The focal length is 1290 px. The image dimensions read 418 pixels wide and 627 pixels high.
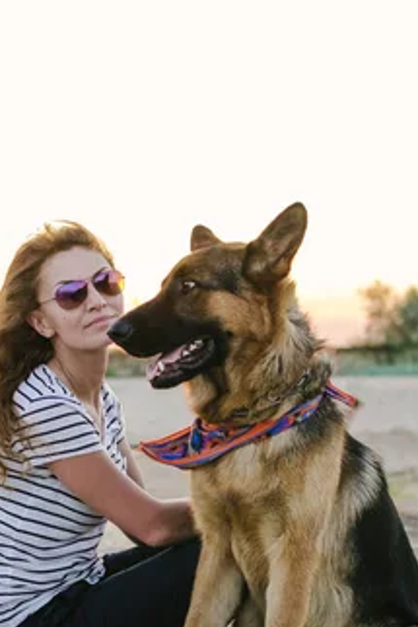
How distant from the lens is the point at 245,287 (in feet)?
13.1

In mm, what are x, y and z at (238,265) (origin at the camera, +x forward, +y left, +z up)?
(4013, -91, 148)

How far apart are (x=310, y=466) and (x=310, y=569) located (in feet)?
1.02

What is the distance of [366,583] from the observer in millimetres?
4118

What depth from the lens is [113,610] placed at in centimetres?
423

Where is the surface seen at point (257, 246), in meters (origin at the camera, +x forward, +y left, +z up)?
(3.98, -0.15, 0.21)

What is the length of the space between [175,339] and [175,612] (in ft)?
3.19

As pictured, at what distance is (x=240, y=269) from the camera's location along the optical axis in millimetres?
4012

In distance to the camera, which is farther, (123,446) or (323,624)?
(123,446)

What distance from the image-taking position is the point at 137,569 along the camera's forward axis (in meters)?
4.34

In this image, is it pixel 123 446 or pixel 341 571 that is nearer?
pixel 341 571

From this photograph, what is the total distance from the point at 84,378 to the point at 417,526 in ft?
15.1

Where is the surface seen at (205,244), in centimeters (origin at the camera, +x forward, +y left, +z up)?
(434, 1, 23)

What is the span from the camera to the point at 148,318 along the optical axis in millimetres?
3899

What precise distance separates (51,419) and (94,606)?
2.11 ft

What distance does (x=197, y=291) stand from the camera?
157 inches

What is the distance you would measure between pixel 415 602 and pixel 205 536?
29.8 inches

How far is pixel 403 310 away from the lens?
6674 cm

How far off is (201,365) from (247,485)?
39 centimetres

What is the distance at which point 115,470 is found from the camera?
419cm

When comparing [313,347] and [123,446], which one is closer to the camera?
[313,347]
